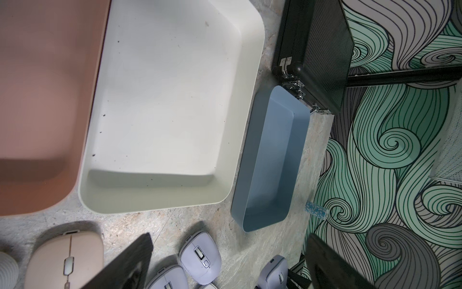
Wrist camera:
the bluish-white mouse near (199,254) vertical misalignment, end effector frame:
down by 17.1 centimeters
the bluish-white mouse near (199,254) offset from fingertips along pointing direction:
9.6 centimeters
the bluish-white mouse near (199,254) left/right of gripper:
left
